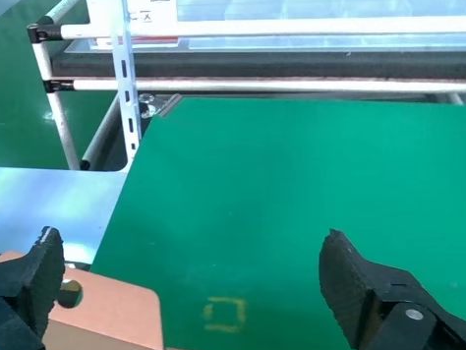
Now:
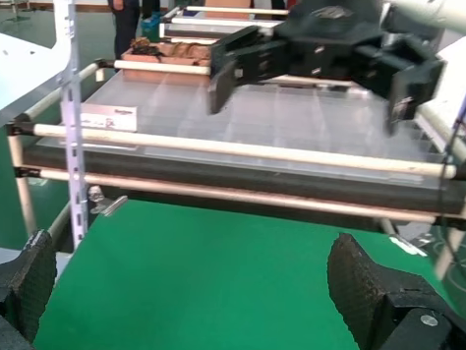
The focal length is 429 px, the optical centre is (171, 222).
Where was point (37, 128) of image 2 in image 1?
[65, 30]
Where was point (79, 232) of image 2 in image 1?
[131, 140]
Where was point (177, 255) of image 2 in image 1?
[255, 150]
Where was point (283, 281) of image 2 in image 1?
[390, 169]
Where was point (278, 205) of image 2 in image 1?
[351, 92]
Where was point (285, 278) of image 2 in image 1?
[392, 165]
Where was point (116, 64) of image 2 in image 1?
out of view
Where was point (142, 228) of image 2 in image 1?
[207, 124]
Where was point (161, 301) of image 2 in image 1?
[248, 203]
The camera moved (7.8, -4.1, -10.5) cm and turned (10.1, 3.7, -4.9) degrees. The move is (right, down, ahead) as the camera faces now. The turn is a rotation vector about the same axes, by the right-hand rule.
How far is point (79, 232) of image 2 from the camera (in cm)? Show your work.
Same point in image 1: (131, 140)
Lens distortion: small
Corrected for the turn = (131, 140) rotated by (-10.1, -3.7, 4.9) degrees = (108, 212)
Parallax in x = 108 - 79 = 29 px
Pixels from centre = 108 - 171 = -63 px
Depth = (focal length × move right - pixels from centre × move ahead) / parallax = (429 × 7.8 - (-63) × (-10.5)) / 29 = (3346.2 - 661.5) / 29 = 2684.7 / 29 = 92.6 cm
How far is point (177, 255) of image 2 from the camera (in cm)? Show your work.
Same point in image 1: (255, 150)
Lens distortion: small
Corrected for the turn = (255, 150) rotated by (-10.1, -3.7, 4.9) degrees = (228, 233)
Parallax in x = 228 - 177 = 51 px
Pixels from centre = 228 - 171 = 57 px
Depth = (focal length × move right - pixels from centre × move ahead) / parallax = (429 × 7.8 - 57 × (-10.5)) / 51 = (3346.2 - (-598.5)) / 51 = 3944.7 / 51 = 77.3 cm
